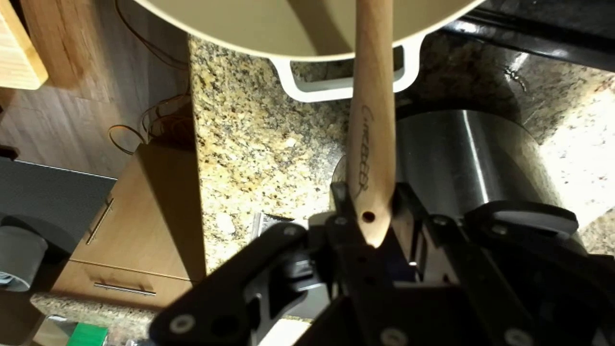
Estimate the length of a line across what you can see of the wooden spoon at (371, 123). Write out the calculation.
True size ≈ 2.2 cm
Opposite edges: (349, 123), (395, 123)
Size in the image = 395 - 349 = 46 px
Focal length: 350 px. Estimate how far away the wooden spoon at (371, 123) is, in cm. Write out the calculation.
Distance = focal length * true size / size in the image = 350 * 2.2 / 46 = 16.7 cm
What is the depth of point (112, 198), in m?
1.443
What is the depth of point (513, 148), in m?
0.347
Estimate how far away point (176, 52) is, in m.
1.386
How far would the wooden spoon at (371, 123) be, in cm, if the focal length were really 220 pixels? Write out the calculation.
Distance = focal length * true size / size in the image = 220 * 2.2 / 46 = 10.5 cm
